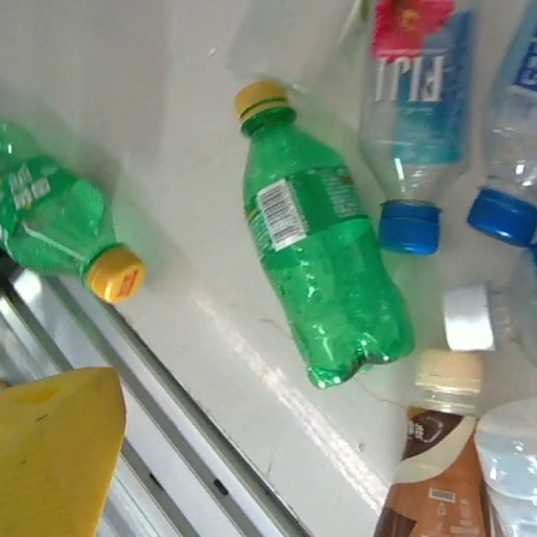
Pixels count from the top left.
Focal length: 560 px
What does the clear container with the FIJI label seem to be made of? Clear plastic
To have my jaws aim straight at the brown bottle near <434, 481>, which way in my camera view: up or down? down
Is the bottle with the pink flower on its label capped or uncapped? Capped
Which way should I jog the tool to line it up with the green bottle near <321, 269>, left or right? left
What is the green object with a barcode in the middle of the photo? A green bottle
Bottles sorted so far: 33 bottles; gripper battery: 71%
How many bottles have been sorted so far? 33 bottles
